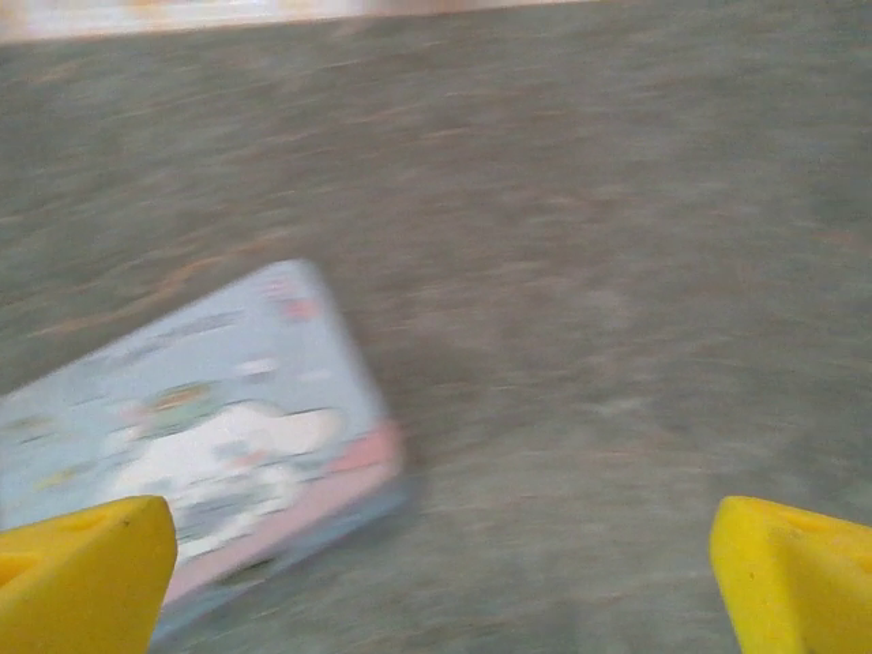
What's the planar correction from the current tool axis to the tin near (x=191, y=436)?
left: 4.5 inches, down: 3.1 inches
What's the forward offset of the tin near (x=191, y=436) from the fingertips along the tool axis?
4.9 inches
